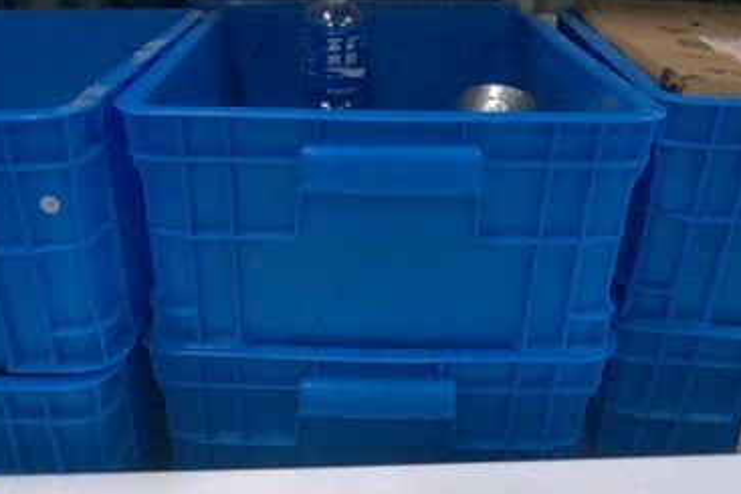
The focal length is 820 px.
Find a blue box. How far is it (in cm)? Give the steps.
Position in the image: (410, 220)
Endpoints: (144, 176), (637, 176)
Apparent span = 637 - 144 = 493 px
Physical span ≈ 28.7 cm
Distance = focal length × physical span / apparent span = 820 × 28.7 / 493 = 47.7 cm
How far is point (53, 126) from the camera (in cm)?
42.4
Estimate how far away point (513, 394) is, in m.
0.548
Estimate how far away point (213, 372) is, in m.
0.543
